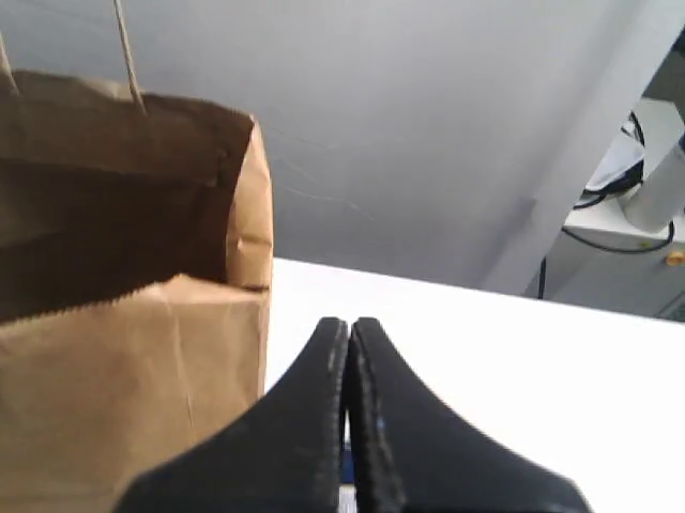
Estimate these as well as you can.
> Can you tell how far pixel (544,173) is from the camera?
0.676 m
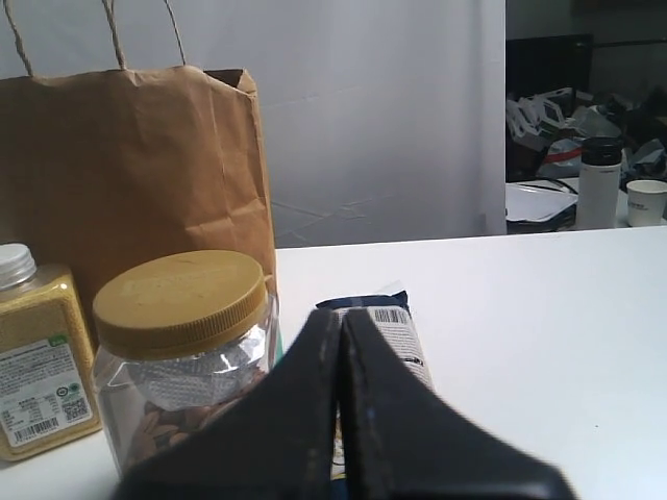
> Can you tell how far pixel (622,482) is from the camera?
0.334 m
